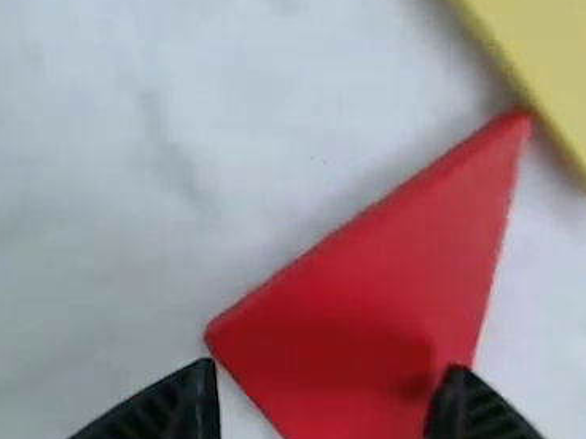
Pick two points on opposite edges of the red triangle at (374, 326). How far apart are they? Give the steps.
Actual size ≈ 4.2 cm
Opposite edges: (248, 295), (474, 351)
Apparent size = √((474 − 248)² + (351 − 295)²) = 233 px
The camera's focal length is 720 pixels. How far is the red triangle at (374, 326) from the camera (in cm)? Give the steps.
Depth = focal length × actual size ÷ apparent size = 720 × 4.2 ÷ 233 = 13.0 cm
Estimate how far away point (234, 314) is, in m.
0.132
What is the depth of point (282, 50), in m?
0.122
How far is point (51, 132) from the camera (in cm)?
13.3
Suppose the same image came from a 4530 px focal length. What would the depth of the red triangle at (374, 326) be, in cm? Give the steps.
Depth = focal length × actual size ÷ apparent size = 4530 × 4.2 ÷ 233 = 81.7 cm
